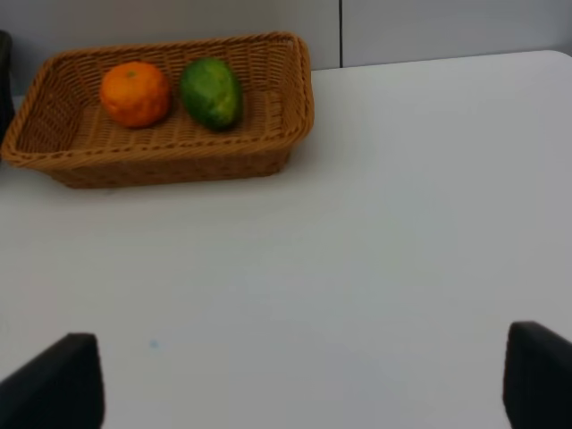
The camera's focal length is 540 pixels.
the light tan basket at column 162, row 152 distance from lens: 18.6 inches
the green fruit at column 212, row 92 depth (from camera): 21.9 inches
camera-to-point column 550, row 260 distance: 17.3 inches
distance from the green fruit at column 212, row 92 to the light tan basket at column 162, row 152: 4.5 inches
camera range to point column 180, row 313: 17.0 inches
